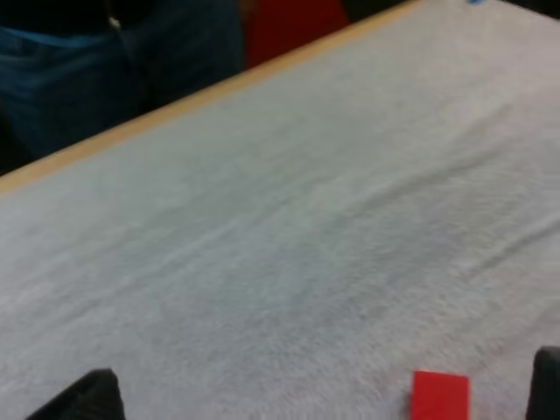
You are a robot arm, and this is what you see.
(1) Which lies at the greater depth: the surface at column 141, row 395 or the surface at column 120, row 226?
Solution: The surface at column 120, row 226.
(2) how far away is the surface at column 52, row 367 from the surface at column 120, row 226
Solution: 127 millimetres.
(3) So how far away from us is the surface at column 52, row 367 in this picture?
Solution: 384 millimetres.
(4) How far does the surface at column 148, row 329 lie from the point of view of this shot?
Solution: 399 millimetres.
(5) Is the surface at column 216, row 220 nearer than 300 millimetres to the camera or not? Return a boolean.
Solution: False
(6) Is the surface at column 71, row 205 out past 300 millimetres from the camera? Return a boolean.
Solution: True
